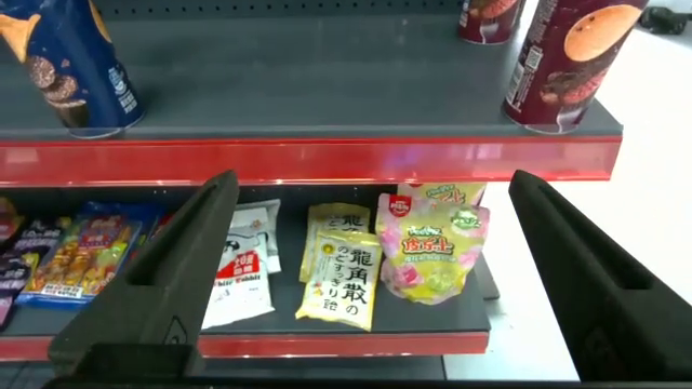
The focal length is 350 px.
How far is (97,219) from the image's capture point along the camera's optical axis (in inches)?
29.16

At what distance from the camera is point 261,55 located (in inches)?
16.38

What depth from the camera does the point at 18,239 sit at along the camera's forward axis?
2.450 feet

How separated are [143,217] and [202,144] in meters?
0.561

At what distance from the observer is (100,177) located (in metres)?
0.301

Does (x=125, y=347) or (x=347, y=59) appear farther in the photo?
(x=347, y=59)

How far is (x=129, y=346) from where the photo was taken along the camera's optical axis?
0.064 meters

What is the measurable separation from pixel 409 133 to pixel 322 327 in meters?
0.427

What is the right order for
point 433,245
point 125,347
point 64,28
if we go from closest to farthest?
point 125,347 < point 64,28 < point 433,245

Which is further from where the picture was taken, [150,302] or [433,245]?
[433,245]

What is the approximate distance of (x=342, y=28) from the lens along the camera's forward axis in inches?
18.64

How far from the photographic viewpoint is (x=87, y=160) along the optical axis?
11.61 inches

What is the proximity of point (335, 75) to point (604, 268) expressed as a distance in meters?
0.330

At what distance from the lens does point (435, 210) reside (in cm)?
55.4

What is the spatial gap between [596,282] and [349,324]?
0.567 meters

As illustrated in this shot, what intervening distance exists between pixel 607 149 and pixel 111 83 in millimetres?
409

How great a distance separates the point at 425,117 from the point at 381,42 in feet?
0.575

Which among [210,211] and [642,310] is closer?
[642,310]

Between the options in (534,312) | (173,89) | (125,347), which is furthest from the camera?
(534,312)

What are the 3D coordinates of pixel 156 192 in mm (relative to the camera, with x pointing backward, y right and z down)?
(-775, -415, -5)

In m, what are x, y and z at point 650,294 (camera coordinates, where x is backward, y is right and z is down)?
(-0.077, 0.064, 0.021)

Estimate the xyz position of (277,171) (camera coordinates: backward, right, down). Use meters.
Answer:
(-0.299, -0.059, -0.020)

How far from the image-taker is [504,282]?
124.7 centimetres
